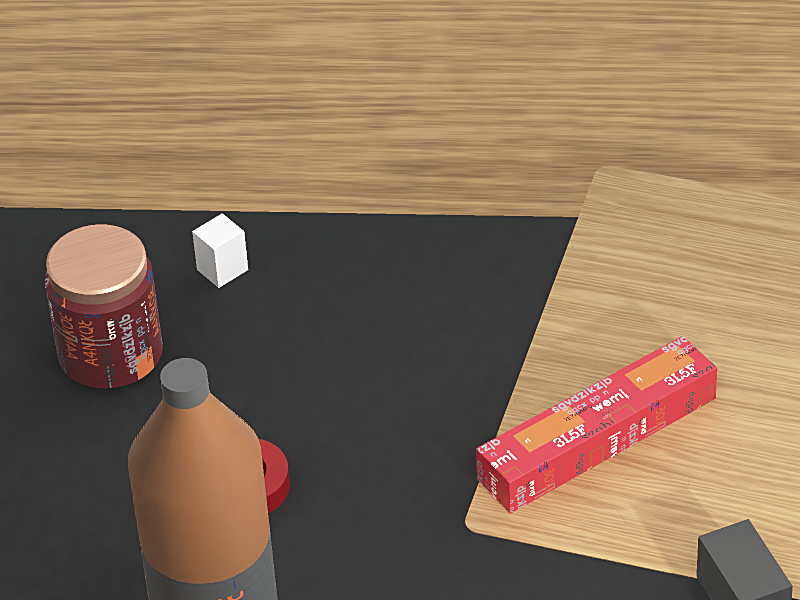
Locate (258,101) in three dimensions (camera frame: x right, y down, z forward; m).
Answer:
(-0.179, -0.251, 3.797)

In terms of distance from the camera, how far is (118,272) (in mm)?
2272

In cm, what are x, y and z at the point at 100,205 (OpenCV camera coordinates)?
(-36.7, -11.6, 367.4)

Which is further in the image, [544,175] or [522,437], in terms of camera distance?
[544,175]

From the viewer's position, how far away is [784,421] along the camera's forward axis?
7.491ft

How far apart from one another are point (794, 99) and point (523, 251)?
4.620 ft

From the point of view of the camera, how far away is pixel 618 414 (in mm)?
2246

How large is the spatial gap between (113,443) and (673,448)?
1.400 feet

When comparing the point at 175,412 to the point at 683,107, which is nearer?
the point at 175,412

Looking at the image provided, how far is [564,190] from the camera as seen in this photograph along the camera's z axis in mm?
3660

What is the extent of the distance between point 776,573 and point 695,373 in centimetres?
20.9

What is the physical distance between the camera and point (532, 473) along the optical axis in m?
2.214

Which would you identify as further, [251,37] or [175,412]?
[251,37]

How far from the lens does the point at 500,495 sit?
2229 mm

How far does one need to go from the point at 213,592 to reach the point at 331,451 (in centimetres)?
29.9

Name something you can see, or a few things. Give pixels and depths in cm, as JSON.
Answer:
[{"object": "block", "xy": [220, 250], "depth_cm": 238.5}, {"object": "jar", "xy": [103, 306], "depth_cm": 227.0}]

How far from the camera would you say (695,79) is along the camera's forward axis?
3794 millimetres

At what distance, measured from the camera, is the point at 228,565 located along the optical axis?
198.9cm
